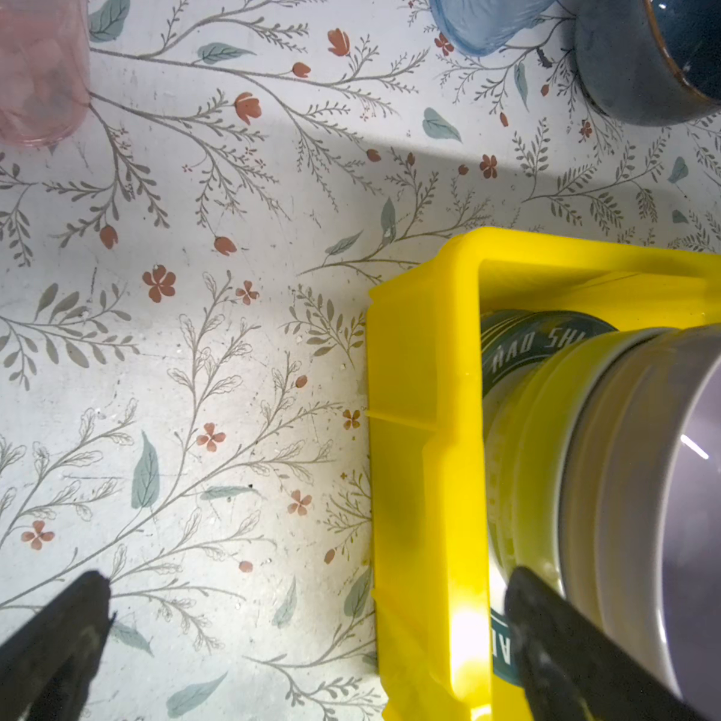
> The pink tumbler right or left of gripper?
Left.
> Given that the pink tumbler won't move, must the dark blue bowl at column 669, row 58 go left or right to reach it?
Left.
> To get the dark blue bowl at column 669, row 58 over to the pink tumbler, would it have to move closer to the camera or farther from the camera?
Closer.
